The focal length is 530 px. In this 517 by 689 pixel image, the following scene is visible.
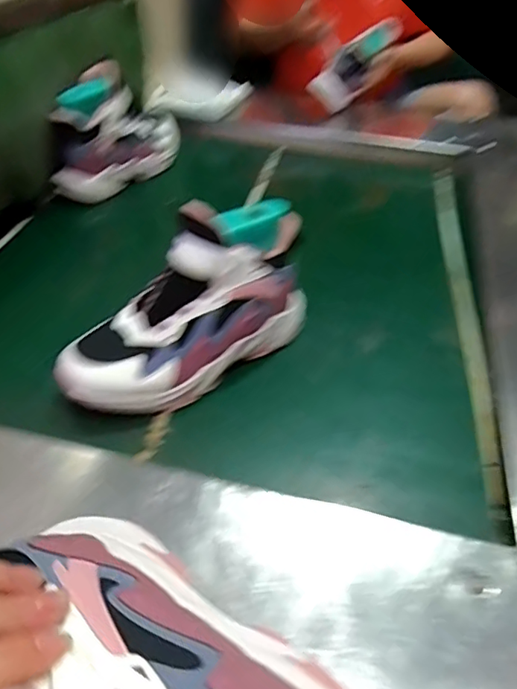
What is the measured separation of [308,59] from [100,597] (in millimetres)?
1214

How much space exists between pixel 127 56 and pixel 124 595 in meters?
0.907

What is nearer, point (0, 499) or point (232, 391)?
point (0, 499)

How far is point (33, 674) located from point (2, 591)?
3.3cm

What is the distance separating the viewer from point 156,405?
1.652ft

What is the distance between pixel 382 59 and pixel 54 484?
0.972 meters

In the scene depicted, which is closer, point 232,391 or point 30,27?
point 232,391

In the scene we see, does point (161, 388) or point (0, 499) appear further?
point (161, 388)

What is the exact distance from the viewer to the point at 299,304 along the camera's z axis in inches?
23.07

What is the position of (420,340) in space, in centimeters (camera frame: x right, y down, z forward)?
(18.7, -0.5, 61.2)

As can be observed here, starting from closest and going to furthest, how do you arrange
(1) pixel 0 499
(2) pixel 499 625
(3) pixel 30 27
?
(2) pixel 499 625
(1) pixel 0 499
(3) pixel 30 27

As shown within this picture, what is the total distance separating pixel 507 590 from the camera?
1.201 feet

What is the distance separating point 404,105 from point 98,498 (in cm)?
119.2

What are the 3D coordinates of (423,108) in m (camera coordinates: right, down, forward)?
(0.388, -0.556, 1.246)

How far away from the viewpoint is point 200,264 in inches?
19.51

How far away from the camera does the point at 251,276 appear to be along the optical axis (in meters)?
0.518

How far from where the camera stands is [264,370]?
568 mm

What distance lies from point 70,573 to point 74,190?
0.652m

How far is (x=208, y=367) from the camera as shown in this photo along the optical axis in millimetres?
521

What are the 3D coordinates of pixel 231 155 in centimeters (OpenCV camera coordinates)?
(-5.5, -38.0, 106.3)

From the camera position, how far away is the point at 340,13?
118.5cm

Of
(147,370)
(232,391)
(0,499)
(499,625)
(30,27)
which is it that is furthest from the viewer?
(30,27)

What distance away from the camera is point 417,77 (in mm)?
1313
